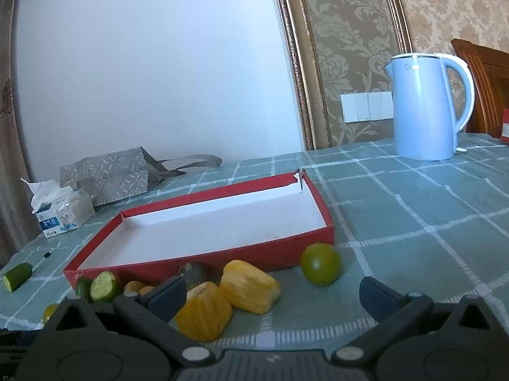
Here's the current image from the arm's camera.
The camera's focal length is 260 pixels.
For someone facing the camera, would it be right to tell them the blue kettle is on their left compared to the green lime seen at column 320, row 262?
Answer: Yes.
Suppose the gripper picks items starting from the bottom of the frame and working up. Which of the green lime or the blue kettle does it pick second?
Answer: The blue kettle.
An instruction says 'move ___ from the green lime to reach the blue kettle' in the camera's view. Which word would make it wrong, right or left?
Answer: Left.
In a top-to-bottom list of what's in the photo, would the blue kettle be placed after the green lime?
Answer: No.
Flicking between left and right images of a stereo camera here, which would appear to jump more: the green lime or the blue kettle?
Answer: The green lime.
